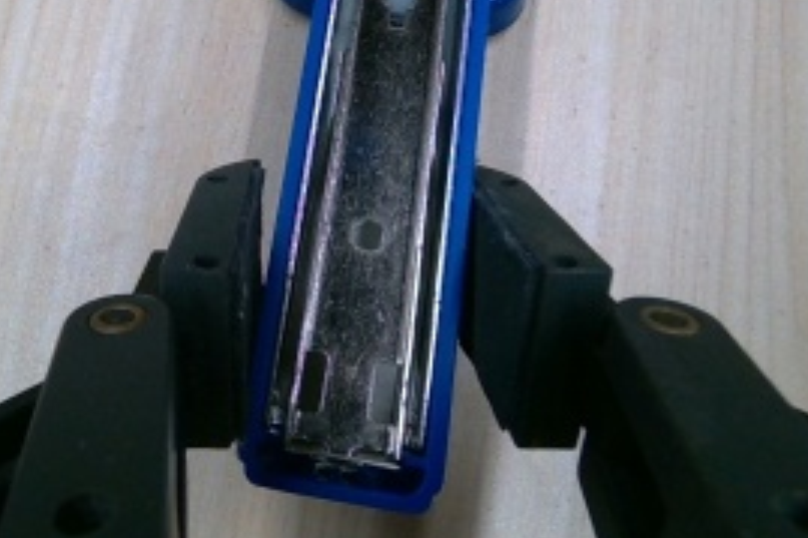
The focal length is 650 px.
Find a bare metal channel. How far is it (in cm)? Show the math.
Pixel: (367, 265)
Edge pixels: (310, 152), (450, 168)
Size in pixels = √((450 - 310)² + (168 - 152)²) = 141 px
Physical size ≈ 1.8 cm
Depth = focal length · physical size / size in pixels = 650 · 1.8 / 141 = 8.3 cm
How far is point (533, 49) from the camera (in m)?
0.128
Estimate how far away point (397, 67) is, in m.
0.092
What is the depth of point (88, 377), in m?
0.060
